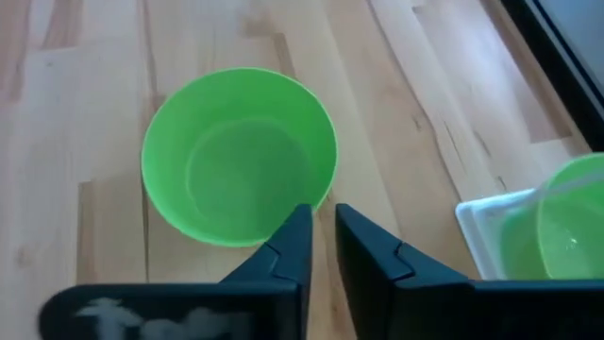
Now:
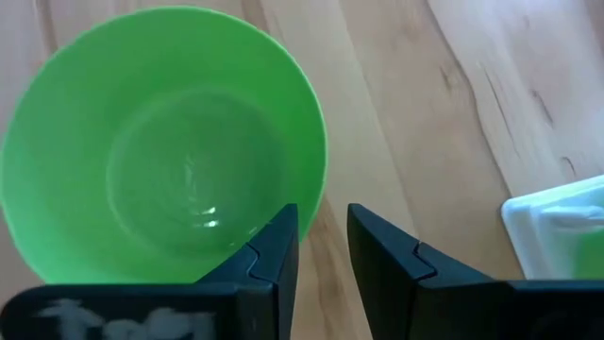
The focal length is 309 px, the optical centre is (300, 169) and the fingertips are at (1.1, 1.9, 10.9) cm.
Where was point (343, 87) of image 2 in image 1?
[346, 123]
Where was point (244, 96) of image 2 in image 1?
[282, 123]
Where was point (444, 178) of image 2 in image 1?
[414, 186]
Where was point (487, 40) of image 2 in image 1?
[444, 98]
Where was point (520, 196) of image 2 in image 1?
[468, 201]
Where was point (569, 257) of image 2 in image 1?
[502, 243]
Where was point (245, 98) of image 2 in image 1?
[283, 124]
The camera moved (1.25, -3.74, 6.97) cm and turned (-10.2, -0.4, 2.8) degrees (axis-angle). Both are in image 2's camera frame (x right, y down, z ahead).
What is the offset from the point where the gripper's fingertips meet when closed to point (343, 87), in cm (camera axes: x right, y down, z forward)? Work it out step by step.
Same point in image 1: (346, 123)
Lens distortion: small
Corrected for the turn = (346, 123) rotated by (10.2, 0.4, -2.8) degrees = (347, 62)
Parallax in y = 62 − 87 = -25 px
Pixels from centre = 62 − 169 = -107 px
Depth = (focal length × move down − pixels from centre × move ahead) / parallax = (309 × (-3.74) − (-107) × 6.97) / (-25) = (-1155.66 − (-745.79)) / (-25) = -409.87 / (-25) = 16.4 cm
Right of the camera = (x − centre x) × depth / focal length = (343 − 300) × 16.4 / 309 = 2.3 cm
Down from the camera = (y − centre y) × depth / focal length = (87 − 169) × 16.4 / 309 = -4.4 cm
Offset = (right, down, depth) − fingertips = (2.3, -4.4, 16.4) − (1.1, 1.9, 10.9) = (1.2, -6.3, 5.5) cm
Is that point where the fingertips would close? no
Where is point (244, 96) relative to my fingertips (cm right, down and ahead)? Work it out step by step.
Same point in image 1: (282, 123)
Lens distortion: small
Corrected for the turn = (282, 123) rotated by (10.2, 0.4, -2.8) degrees = (280, 66)
Parallax in x = 280 − 244 = 36 px
Pixels from centre = 280 − 300 = -20 px
Depth = (focal length × move right − pixels from centre × move ahead) / parallax = (309 × 1.25 − (-20) × 6.97) / 36 = (386.25 − (-139.4)) / 36 = 525.65 / 36 = 14.6 cm
Right of the camera = (x − centre x) × depth / focal length = (244 − 300) × 14.6 / 309 = -2.6 cm
Down from the camera = (y − centre y) × depth / focal length = (96 − 169) × 14.6 / 309 = -3.4 cm
Offset = (right, down, depth) − fingertips = (-2.6, -3.4, 14.6) − (1.1, 1.9, 10.9) = (-3.7, -5.3, 3.7) cm
Is that point where the fingertips would close? no
